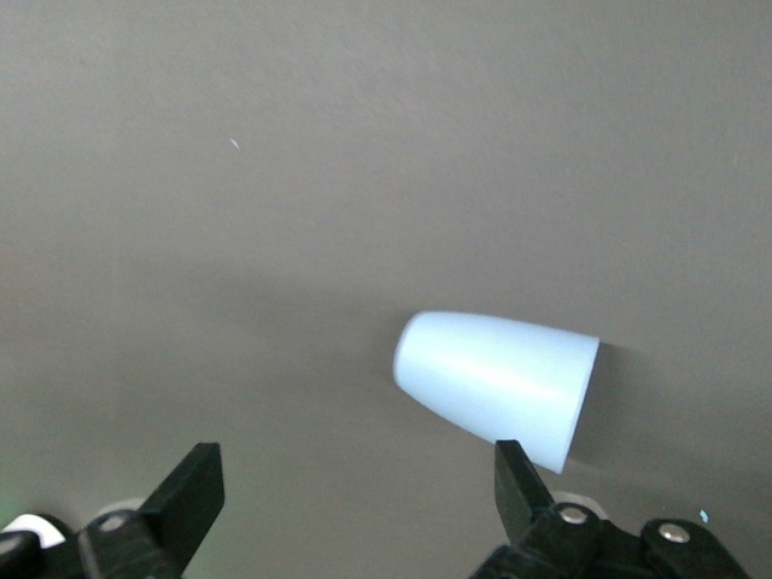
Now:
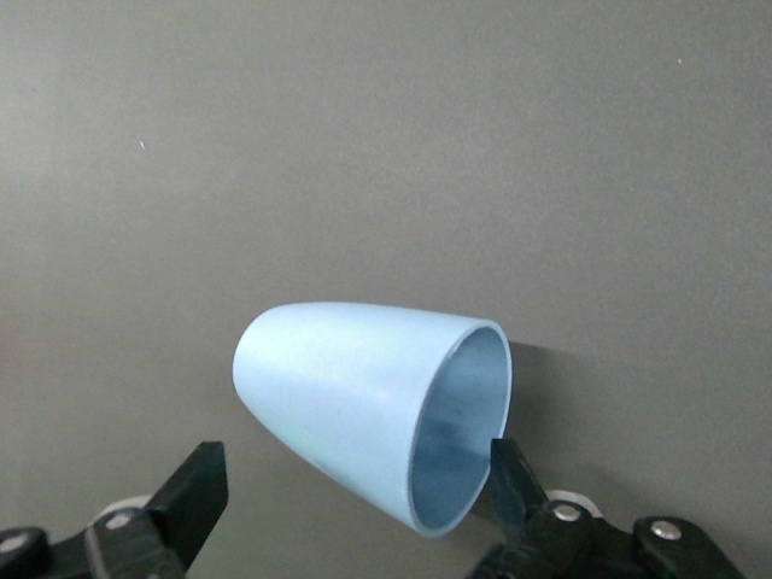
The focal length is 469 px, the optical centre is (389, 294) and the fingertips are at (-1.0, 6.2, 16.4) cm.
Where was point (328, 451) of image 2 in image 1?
[502, 430]
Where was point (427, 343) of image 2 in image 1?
[572, 359]
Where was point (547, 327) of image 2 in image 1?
[628, 334]
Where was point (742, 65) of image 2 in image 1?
out of view
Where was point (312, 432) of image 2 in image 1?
[486, 418]
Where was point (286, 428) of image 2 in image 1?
[463, 415]
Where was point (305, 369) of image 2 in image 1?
[476, 375]
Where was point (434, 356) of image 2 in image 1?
[580, 371]
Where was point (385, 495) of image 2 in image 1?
[547, 456]
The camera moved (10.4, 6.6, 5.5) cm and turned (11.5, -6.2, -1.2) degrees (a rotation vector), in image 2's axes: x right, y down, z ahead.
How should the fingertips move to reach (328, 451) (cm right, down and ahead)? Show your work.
In image 1: (502, 430)
Lens distortion: small
Without the rotation = (502, 430) rotated by (-11.5, 6.2, 1.2) degrees = (566, 550)
Parallax in x = 566 - 328 = 238 px
Pixels from centre = 566 - 389 = 177 px
Depth = (focal length × move right - pixels from centre × move ahead) / parallax = (469 × 10.4 - 177 × 5.5) / 238 = (4877.6 - 973.5) / 238 = 3904.1 / 238 = 16.4 cm
Right of the camera = (x - centre x) × depth / focal length = (328 - 389) × 16.4 / 469 = -2.1 cm
Down from the camera = (y - centre y) × depth / focal length = (451 - 294) × 16.4 / 469 = 5.5 cm
From the fingertips = (right, down, depth) - fingertips = (-2.1, 5.5, 16.4) - (-1.0, 6.2, 16.4) = (-1.1, -0.7, 0.0) cm
Is that point where the fingertips would close? yes
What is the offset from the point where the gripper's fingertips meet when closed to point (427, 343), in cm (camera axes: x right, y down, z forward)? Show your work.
In image 1: (572, 359)
Lens distortion: small
Without the rotation = (572, 359) rotated by (-11.5, 6.2, 1.2) degrees = (642, 470)
Parallax in x = 642 - 427 = 215 px
Pixels from centre = 642 - 389 = 253 px
Depth = (focal length × move right - pixels from centre × move ahead) / parallax = (469 × 10.4 - 253 × 5.5) / 215 = (4877.6 - 1391.5) / 215 = 3486.1 / 215 = 16.2 cm
Right of the camera = (x - centre x) × depth / focal length = (427 - 389) × 16.2 / 469 = 1.3 cm
Down from the camera = (y - centre y) × depth / focal length = (343 - 294) × 16.2 / 469 = 1.7 cm
From the fingertips = (right, down, depth) - fingertips = (1.3, 1.7, 16.2) - (-1.0, 6.2, 16.4) = (2.3, -4.5, -0.2) cm
Is that point where the fingertips would close? no
